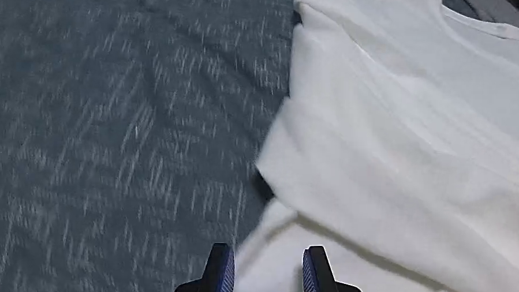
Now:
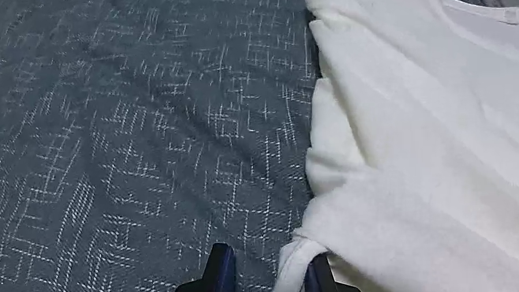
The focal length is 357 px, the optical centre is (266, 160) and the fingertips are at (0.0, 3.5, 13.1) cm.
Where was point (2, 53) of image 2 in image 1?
out of view
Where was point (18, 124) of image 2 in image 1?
[79, 58]
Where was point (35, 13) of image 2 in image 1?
out of view
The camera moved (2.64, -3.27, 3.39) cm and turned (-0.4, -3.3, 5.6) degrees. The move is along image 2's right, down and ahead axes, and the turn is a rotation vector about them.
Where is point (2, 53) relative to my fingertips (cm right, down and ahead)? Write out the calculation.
Match in image 1: out of view, so can't triangulate
Depth by eye ≈ 18.2 cm
Right of the camera ≈ -17.6 cm
Down from the camera ≈ -7.1 cm
From the fingertips = (right, down, depth) - fingertips = (-17.6, -7.1, 18.2) - (0.0, 3.5, 13.1) = (-17.6, -10.6, 5.1) cm
If I closed now, would that point be between the fingertips? no
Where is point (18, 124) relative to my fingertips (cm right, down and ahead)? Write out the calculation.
Match in image 1: (79, 58)
Lens distortion: too large to triangulate
Depth by eye ≈ 15.2 cm
Right of the camera ≈ -12.9 cm
Down from the camera ≈ -1.8 cm
From the fingertips = (right, down, depth) - fingertips = (-12.9, -1.8, 15.2) - (0.0, 3.5, 13.1) = (-12.9, -5.3, 2.1) cm
If I closed now, would that point be between the fingertips? no
